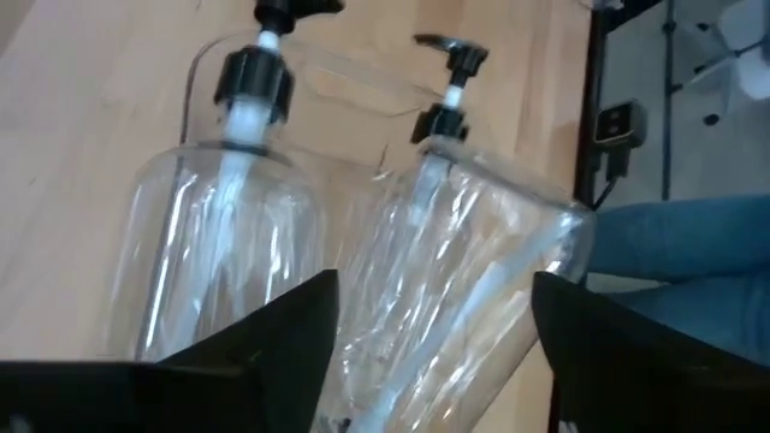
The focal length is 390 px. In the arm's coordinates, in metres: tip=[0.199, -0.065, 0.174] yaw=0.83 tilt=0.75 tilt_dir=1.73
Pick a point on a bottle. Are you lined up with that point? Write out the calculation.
Bottle: at (223, 247)
Where the gripper would land if lowered vertically: (268, 298)
Gap right in the picture: about -0.044 m
Gap up in the picture: about 0.019 m
Picture right, in the arm's axes = (cos(yaw), sin(yaw)) = (cos(0.83), sin(0.83)) = (0.675, 0.738)
Picture up, in the arm's axes = (-sin(yaw), cos(yaw)) = (-0.738, 0.675)
Move = gap right * picture right + gap up * picture up = -0.044 * (0.675, 0.738) + 0.019 * (-0.738, 0.675) = (-0.044, -0.020) m
New position = tip + move = (0.199, -0.065) + (-0.044, -0.020) = (0.155, -0.085) m
Distance to move = sqrt((-0.044)^2 + (-0.020)^2) = 0.048 m
Lined up (within 0.02 m)? 0.048 >= 0.02, so no
